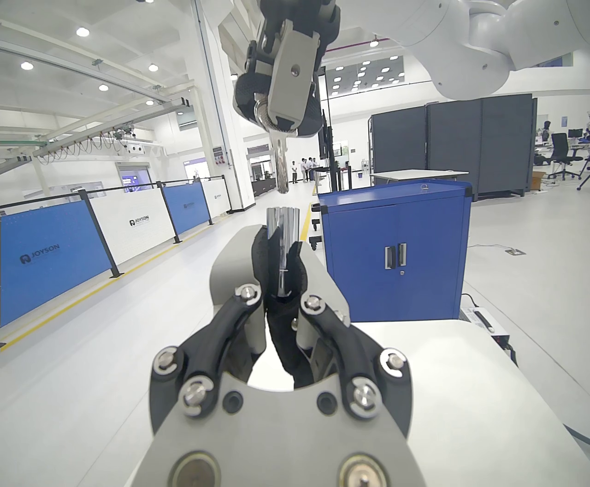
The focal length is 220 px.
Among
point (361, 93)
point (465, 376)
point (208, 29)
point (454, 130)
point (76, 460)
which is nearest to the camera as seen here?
point (465, 376)

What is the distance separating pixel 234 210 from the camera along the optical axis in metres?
6.158

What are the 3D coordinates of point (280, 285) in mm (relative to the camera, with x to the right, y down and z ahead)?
(-1, 21, 120)

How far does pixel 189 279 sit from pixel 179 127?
5485mm

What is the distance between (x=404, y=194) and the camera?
0.924m

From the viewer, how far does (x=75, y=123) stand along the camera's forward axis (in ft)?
16.538

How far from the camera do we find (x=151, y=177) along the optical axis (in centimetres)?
607.2

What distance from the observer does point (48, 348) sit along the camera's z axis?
1.628 metres

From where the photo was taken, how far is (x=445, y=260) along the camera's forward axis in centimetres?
96.3

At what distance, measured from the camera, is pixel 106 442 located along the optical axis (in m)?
0.888

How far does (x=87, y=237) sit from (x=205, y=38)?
16.026 feet

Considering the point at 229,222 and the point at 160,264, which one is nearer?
the point at 160,264

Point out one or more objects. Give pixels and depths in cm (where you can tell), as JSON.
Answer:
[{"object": "lock", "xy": [282, 230], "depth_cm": 12.0}, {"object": "small metal key", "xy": [281, 168]}, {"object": "blue cabinet", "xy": [396, 258], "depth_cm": 100.0}]

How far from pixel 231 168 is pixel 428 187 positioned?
17.818 feet

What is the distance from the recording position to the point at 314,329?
0.273ft

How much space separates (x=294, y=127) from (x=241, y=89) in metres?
0.044

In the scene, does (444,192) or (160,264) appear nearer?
(444,192)

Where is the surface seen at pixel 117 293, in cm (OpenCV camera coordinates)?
(-189.1, 52.2, 245.4)
